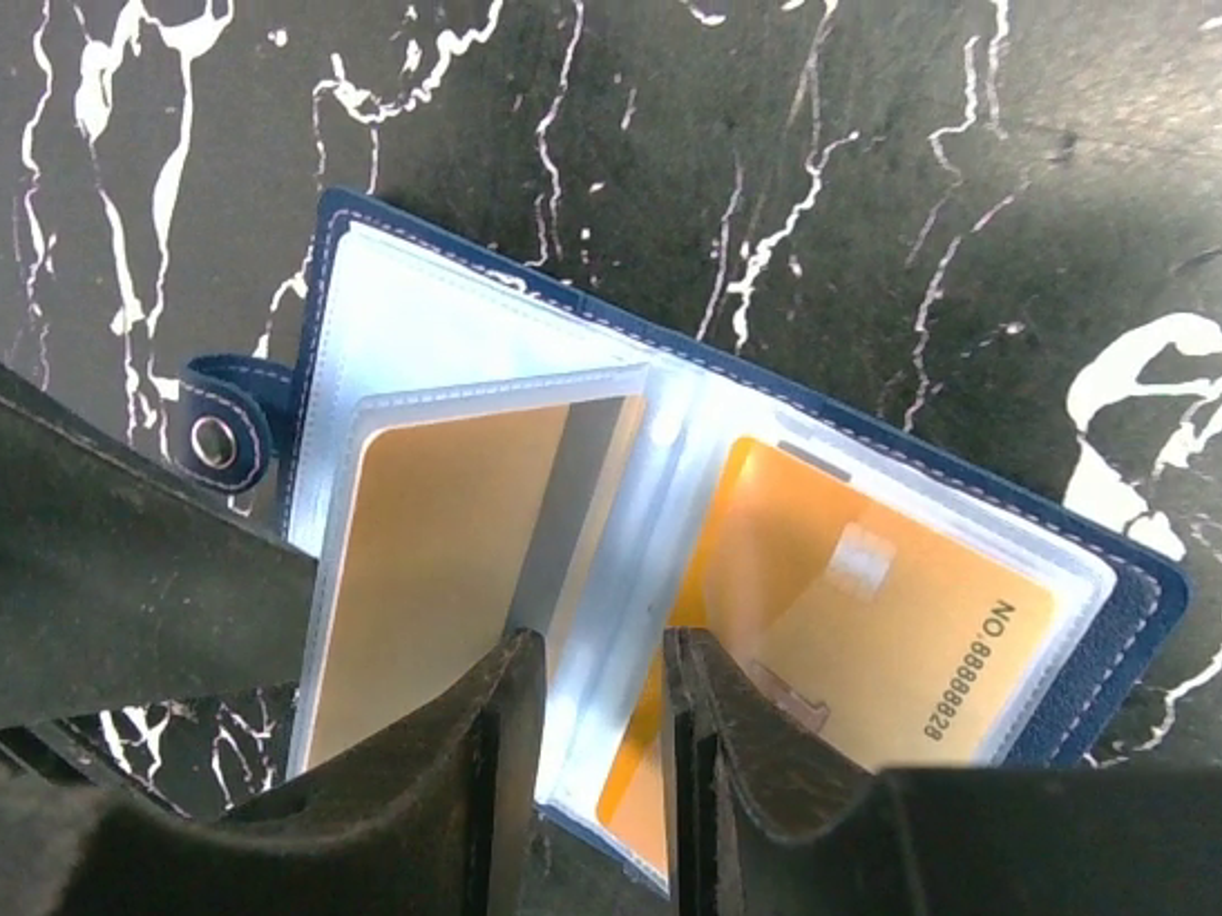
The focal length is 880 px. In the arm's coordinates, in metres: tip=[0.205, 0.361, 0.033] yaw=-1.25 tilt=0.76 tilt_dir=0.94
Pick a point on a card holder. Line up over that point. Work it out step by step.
Card holder: at (510, 456)
Where the gripper would land: (630, 624)
Gap right in the picture ≈ -0.003 m
Gap up in the picture ≈ 0.035 m
Picture right, in the arm's axes = (cos(yaw), sin(yaw)) = (cos(-1.25), sin(-1.25)) = (0.315, -0.949)
Picture up, in the arm's axes = (-sin(yaw), cos(yaw)) = (0.949, 0.315)
Move = gap right * picture right + gap up * picture up = -0.003 * (0.315, -0.949) + 0.035 * (0.949, 0.315) = (0.032, 0.014) m
Goal = tip + move = (0.205, 0.361) + (0.032, 0.014) = (0.237, 0.375) m
Length of the move = sqrt(0.032^2 + 0.014^2) = 0.035 m
Lined up already (within 0.02 m)? 0.035 >= 0.02, so no
